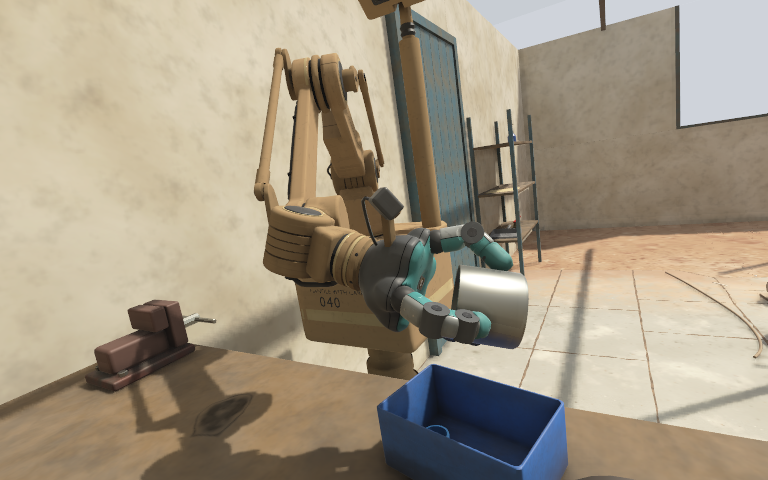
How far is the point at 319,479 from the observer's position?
41.4cm

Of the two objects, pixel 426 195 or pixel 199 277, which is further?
pixel 199 277

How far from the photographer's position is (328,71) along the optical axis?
684 mm

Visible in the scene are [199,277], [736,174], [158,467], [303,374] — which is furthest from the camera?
[736,174]

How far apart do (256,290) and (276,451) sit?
85.9 centimetres

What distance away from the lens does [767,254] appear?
3309 mm

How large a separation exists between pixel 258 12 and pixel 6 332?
115.5 centimetres

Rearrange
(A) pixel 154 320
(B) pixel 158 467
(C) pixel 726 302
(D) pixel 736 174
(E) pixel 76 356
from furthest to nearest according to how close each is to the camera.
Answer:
(D) pixel 736 174, (C) pixel 726 302, (E) pixel 76 356, (A) pixel 154 320, (B) pixel 158 467

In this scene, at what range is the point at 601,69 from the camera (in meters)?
4.798

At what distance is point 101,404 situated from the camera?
64.5cm

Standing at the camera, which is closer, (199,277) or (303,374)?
(303,374)

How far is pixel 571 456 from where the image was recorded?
0.396 meters

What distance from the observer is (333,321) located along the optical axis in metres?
1.061

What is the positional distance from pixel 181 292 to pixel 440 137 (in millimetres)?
1975

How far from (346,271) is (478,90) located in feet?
11.677

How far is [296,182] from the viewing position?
565 millimetres

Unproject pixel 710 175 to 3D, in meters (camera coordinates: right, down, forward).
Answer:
(3.818, -0.754, 4.512)

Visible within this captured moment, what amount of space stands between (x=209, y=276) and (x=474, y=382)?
0.920 m

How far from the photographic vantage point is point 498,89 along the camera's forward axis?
4191 millimetres

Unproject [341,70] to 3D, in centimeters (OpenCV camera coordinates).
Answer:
(-7.9, -31.5, 71.7)

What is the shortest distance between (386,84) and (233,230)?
1276 mm

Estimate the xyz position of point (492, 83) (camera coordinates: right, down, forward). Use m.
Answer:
(1.119, -1.614, 3.980)

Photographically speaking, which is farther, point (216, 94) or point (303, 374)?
point (216, 94)
